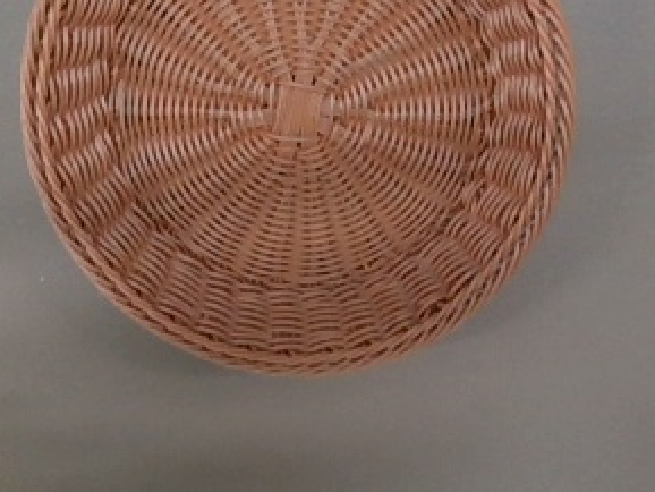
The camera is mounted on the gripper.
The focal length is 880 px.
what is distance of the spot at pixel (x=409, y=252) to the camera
roughly 52.8 cm
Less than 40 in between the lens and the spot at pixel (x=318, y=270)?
yes
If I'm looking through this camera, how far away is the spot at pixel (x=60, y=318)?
roughly 55.7 cm
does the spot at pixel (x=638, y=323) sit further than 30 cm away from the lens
yes
